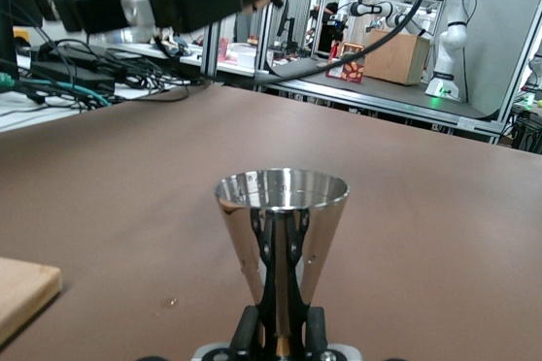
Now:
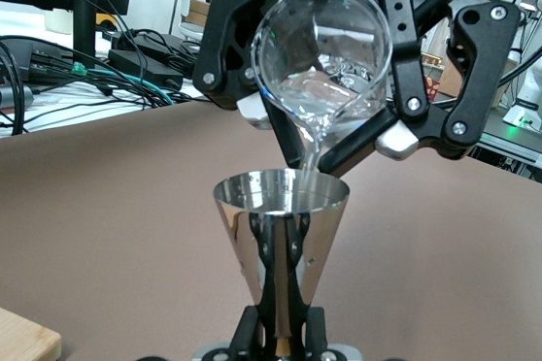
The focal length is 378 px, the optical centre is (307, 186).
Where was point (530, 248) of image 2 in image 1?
[453, 182]
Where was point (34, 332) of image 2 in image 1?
[36, 269]
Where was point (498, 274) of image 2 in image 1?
[428, 201]
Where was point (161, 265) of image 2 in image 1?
[133, 223]
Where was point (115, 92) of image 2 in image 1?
[47, 99]
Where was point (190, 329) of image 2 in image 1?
[170, 262]
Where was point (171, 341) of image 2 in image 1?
[155, 271]
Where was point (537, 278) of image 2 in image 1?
[460, 201]
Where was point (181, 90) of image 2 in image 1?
[115, 93]
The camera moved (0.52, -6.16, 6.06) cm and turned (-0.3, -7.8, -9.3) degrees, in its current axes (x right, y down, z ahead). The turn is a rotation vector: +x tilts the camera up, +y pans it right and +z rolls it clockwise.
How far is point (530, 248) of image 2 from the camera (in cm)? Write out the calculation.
Same point in image 1: (453, 182)
Lens distortion: small
Without the rotation = (453, 182) rotated by (0.3, 7.8, 9.3) degrees = (514, 209)
Parallax in y = 209 - 248 = -39 px
Pixels from centre = 209 - 186 = 23 px
Depth = (focal length * move down - pixels from centre * move ahead) / parallax = (378 * (-6.16) - 23 * 6.06) / (-39) = (-2328.48 - 139.38) / (-39) = -2467.86 / (-39) = 63.3 cm
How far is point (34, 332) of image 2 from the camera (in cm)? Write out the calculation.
Same point in image 1: (36, 269)
Lens distortion: small
Without the rotation = (36, 269) rotated by (0.3, 7.8, 9.3) degrees = (99, 223)
Parallax in y = 223 - 332 = -109 px
Pixels from centre = 223 - 186 = 37 px
Depth = (focal length * move down - pixels from centre * move ahead) / parallax = (378 * (-6.16) - 37 * 6.06) / (-109) = (-2328.48 - 224.22) / (-109) = -2552.7 / (-109) = 23.4 cm
